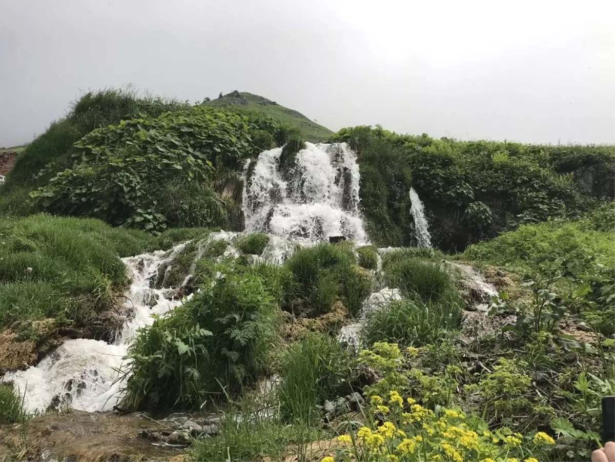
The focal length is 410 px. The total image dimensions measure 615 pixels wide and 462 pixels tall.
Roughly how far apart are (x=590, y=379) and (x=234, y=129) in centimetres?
1337

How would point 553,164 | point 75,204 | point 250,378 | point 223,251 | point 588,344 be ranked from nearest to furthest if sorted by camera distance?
1. point 588,344
2. point 250,378
3. point 223,251
4. point 75,204
5. point 553,164

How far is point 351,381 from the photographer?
3814 mm

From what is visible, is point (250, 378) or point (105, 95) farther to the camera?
point (105, 95)

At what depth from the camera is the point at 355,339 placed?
17.1 feet

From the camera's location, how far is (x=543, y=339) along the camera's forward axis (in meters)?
3.17

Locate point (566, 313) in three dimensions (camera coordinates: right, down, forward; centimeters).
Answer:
(226, 72, 361)

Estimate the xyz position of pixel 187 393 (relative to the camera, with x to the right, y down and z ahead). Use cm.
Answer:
(-119, 162, 413)

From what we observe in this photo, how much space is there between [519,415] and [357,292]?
13.3 ft

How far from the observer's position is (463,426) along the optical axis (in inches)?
80.5

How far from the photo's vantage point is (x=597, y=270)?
581cm

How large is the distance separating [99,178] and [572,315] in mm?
11395

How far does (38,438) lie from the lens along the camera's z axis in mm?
3510

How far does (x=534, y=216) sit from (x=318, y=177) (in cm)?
695

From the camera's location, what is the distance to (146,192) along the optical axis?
436 inches

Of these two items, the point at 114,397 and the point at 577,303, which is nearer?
the point at 577,303

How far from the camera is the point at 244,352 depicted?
4520 millimetres

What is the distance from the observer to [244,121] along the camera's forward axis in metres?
15.4

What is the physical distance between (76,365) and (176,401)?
77.8 inches

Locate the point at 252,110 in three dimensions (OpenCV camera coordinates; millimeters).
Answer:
(-2428, -5297, 18281)

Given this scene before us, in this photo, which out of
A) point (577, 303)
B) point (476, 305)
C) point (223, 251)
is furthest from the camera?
point (223, 251)

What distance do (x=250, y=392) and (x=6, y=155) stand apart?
109ft

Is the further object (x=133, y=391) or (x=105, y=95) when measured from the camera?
(x=105, y=95)
